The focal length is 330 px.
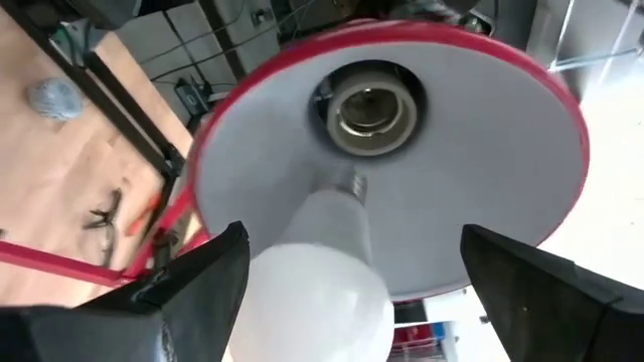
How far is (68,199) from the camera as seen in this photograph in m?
0.513

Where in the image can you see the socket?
[371, 109]

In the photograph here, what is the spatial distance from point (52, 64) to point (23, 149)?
6.61 inches

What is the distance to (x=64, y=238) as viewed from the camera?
49.3cm

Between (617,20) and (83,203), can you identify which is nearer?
(83,203)

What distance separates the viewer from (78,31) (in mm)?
555

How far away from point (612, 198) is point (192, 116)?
357.2cm

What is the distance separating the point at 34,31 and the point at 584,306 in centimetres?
72.5

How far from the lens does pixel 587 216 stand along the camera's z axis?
3.091m

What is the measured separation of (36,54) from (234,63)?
0.471 metres

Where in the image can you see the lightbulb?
[322, 266]

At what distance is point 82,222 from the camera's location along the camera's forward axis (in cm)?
52.7

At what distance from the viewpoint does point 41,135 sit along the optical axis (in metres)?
0.494

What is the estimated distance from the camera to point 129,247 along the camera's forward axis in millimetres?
608

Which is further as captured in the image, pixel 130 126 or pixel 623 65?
pixel 623 65

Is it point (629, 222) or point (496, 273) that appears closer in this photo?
point (496, 273)

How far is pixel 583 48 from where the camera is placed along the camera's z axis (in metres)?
2.891

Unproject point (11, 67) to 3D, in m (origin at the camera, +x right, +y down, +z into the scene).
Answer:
(-0.465, -0.168, 0.474)

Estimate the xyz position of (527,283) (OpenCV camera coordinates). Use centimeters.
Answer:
(4.7, 2.4, 7.5)
